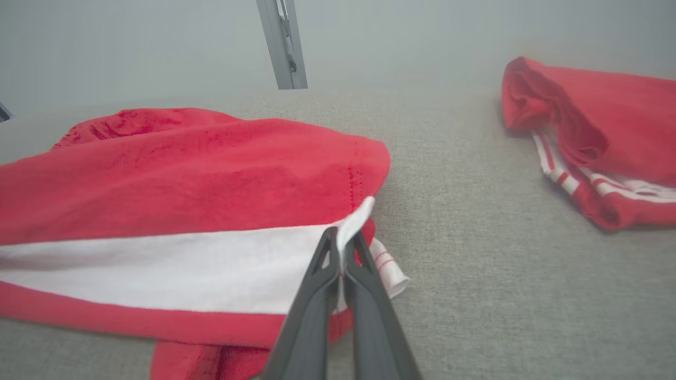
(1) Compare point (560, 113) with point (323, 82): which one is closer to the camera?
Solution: point (560, 113)
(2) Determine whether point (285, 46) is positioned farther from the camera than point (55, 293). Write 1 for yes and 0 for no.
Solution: 1
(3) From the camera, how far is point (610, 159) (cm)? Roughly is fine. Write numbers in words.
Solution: fourteen centimetres
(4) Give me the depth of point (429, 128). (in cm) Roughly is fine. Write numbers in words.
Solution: twenty-three centimetres
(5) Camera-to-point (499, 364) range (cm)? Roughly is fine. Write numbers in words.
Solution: ten centimetres
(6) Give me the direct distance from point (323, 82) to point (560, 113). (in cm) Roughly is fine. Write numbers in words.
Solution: fifty centimetres
